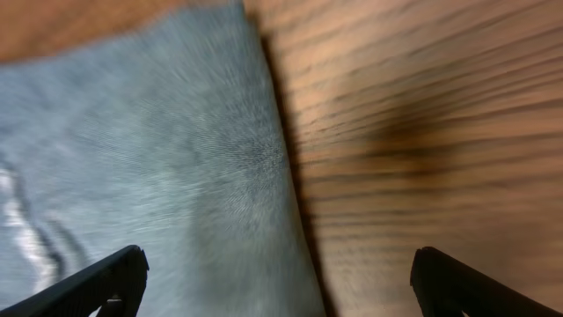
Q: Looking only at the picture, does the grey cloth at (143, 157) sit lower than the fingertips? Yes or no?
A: No.
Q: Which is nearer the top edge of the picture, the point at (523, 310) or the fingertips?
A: The fingertips.
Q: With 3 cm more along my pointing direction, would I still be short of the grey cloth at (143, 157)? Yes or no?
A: Yes.
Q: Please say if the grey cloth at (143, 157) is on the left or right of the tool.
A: Left.
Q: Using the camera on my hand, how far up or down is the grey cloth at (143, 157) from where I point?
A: Up 0.5 cm.
